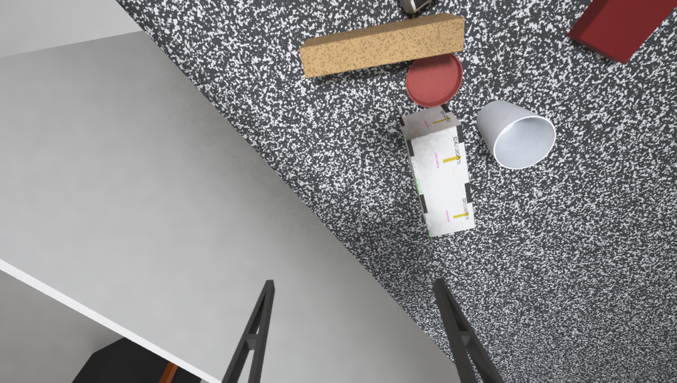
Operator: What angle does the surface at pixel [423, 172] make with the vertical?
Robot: 90 deg
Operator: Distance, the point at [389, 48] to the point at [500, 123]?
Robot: 15.8 centimeters
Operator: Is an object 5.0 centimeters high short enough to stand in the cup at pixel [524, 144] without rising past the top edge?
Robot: Yes
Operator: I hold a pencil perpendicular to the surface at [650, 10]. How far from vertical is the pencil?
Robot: 0 deg
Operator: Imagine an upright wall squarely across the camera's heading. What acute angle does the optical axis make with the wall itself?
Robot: 34 deg
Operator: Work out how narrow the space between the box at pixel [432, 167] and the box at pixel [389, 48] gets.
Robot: 7.8 centimeters
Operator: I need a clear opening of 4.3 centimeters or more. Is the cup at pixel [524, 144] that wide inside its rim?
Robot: Yes
